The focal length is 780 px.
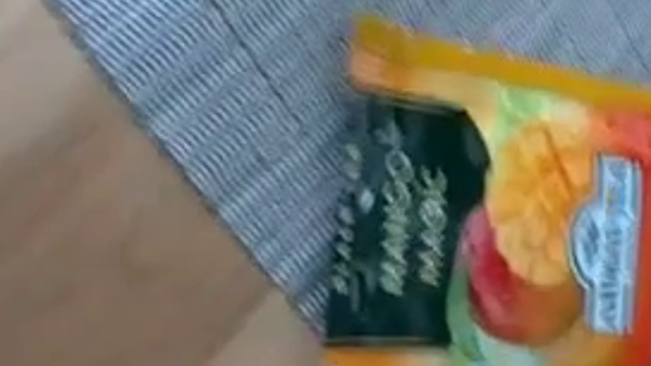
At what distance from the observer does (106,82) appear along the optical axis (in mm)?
118

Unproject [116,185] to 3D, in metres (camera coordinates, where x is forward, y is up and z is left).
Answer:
(0.118, -0.001, 0.031)

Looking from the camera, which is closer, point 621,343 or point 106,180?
point 106,180

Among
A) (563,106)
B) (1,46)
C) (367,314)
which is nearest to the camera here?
(1,46)

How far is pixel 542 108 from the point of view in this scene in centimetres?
15.1

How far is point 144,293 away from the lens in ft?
0.390

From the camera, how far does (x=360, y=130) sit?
13.5 cm

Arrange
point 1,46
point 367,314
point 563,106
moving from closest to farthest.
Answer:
point 1,46, point 367,314, point 563,106

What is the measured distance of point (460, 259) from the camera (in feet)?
0.466

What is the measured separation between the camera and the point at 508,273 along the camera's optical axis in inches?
5.77

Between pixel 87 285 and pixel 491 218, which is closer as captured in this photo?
pixel 87 285

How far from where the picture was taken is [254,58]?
12.8 centimetres

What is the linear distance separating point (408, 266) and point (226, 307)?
1.33 inches

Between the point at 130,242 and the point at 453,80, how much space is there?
64mm

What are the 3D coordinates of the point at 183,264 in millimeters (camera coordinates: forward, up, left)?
(122, -13, 22)

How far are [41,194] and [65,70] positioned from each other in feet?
0.060

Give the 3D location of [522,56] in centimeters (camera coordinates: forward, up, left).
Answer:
(15.1, 2.4, -3.8)

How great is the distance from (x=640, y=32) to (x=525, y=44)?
3.1 cm

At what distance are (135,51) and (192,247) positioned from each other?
3.1 cm

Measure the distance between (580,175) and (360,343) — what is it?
0.191 ft

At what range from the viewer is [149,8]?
12.2 centimetres

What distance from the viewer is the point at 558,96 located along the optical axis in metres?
0.153
